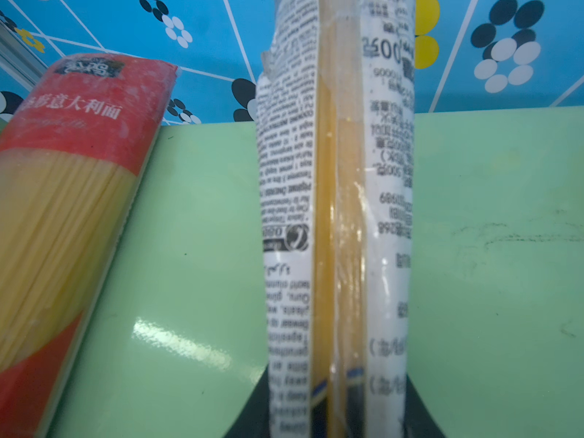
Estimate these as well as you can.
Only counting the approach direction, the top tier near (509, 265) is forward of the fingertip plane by 1.8 in.
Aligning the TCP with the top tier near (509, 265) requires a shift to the right.
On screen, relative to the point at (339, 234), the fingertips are lower.
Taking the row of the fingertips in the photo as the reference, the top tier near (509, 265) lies above it.
